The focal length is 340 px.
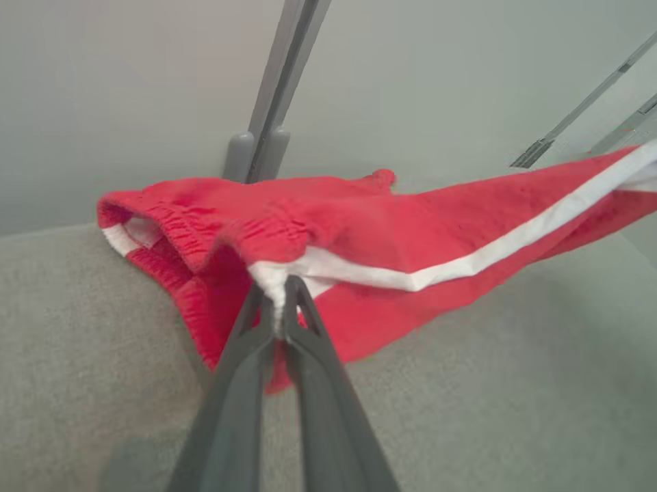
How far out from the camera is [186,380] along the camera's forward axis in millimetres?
156

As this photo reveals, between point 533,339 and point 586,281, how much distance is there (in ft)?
0.689

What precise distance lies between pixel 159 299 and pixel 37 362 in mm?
63

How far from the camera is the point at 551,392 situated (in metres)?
0.280

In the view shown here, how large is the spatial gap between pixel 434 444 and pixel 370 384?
0.159ft

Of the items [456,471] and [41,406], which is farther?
[456,471]

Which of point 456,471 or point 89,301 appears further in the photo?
point 456,471

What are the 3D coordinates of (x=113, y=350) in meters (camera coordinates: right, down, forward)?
(-0.105, 0.051, 0.150)

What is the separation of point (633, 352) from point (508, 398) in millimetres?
257

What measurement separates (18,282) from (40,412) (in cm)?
7.3

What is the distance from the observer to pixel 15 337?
0.440 ft

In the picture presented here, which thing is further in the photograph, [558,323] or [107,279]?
[558,323]

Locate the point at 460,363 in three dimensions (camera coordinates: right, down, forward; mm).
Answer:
(94, 85, 250)

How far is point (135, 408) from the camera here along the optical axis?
0.138m

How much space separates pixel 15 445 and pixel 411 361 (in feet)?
0.701

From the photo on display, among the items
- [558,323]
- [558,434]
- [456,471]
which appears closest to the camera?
[456,471]

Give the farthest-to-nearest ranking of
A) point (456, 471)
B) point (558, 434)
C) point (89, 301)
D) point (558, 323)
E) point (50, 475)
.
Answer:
point (558, 323), point (558, 434), point (456, 471), point (89, 301), point (50, 475)

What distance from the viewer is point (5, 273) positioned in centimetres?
14.9

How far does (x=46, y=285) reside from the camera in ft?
0.518

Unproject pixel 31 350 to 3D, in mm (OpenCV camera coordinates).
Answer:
(-136, 48, 134)

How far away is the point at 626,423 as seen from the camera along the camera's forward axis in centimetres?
30.9

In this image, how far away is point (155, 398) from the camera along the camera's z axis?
5.68 inches

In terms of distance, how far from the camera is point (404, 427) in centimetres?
19.3
